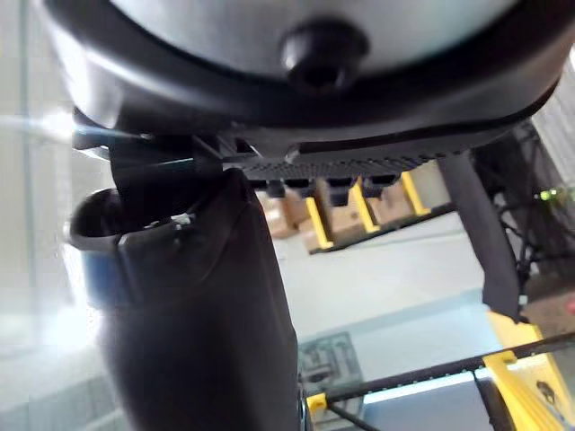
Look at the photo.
the spot at pixel [348, 185] camera depth ... 11.0 centimetres.
the spot at pixel [227, 338] ↔ the spot at pixel [348, 185] distance ... 7.2 centimetres.
range to the spot at pixel [466, 125] ... 6.5 centimetres.
the spot at pixel [166, 131] z distance from camera ... 6.1 centimetres.
